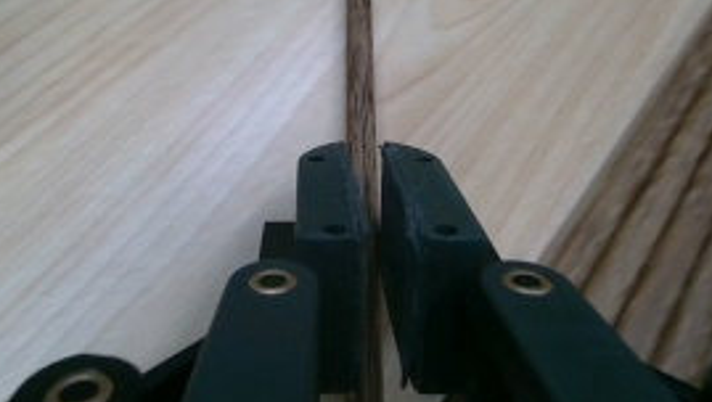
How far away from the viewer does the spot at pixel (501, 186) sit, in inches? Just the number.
4.9
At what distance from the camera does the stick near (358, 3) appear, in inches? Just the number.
5.6
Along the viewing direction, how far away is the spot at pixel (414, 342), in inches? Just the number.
3.1
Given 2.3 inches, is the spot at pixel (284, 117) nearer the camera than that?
no
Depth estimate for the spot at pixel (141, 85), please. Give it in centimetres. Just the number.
12.3
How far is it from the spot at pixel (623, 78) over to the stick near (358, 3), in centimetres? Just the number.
6.6
